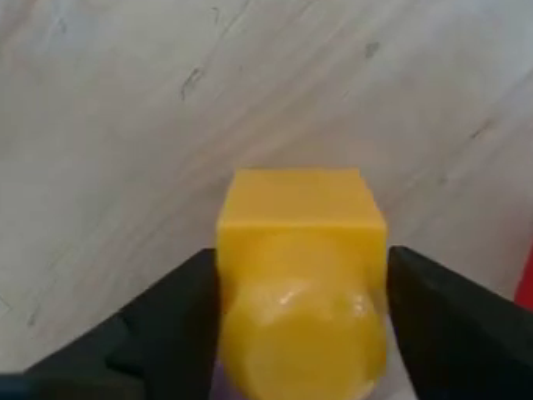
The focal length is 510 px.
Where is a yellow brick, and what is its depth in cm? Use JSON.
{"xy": [299, 286], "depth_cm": 8.0}
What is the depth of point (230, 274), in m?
0.093
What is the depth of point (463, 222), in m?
0.128
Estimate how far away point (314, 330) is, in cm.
7.9
